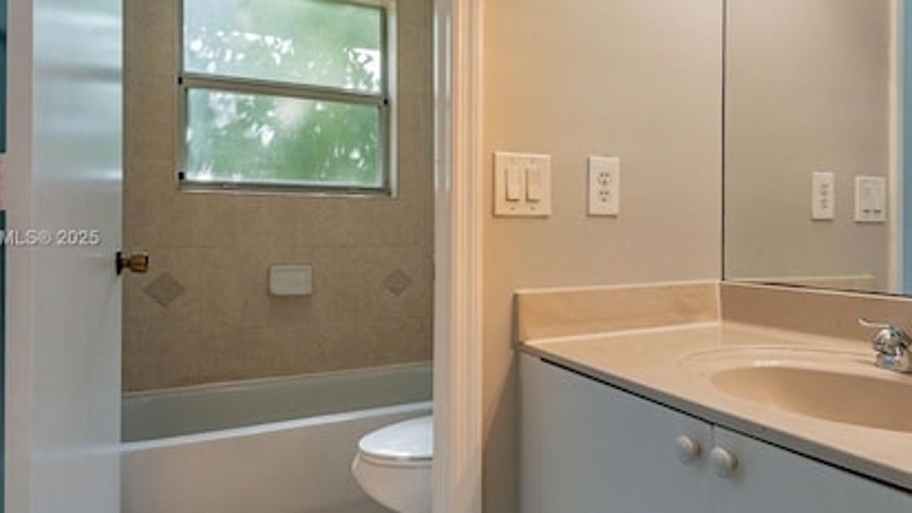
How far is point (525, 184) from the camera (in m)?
1.116
